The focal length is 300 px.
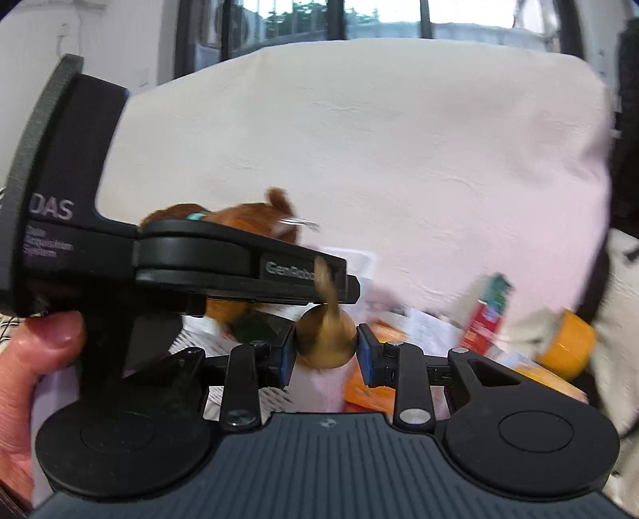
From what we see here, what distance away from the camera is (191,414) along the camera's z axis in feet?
0.180

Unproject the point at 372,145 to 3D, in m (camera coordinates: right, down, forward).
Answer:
(0.068, -0.180, 0.412)

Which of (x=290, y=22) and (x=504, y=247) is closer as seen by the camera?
(x=504, y=247)

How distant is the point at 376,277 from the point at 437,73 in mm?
332

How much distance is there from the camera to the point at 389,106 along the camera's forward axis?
0.386 m

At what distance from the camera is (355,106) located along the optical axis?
1.331 ft

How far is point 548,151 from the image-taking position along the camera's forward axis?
1.027 feet

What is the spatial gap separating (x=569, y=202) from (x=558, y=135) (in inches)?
3.87

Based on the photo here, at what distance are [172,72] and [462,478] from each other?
1836mm

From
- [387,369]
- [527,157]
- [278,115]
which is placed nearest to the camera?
[387,369]

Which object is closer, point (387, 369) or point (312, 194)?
point (387, 369)

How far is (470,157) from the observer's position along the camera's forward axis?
36.3 cm

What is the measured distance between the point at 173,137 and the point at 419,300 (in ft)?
2.000

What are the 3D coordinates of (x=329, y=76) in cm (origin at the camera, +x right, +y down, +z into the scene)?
(0.4, -30.5, 40.7)

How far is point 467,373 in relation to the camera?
7.4 centimetres

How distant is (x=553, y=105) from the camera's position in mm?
288

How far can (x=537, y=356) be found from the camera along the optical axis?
33.6 cm

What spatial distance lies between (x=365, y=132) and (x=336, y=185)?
0.309 ft

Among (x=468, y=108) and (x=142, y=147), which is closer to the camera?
(x=468, y=108)

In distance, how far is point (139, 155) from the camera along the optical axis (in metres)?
0.615

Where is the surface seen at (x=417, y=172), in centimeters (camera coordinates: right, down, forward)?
(13.0, -13.5, 39.9)

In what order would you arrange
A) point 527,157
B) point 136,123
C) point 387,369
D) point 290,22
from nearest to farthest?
point 387,369 < point 527,157 < point 136,123 < point 290,22

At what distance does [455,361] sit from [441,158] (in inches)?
14.57
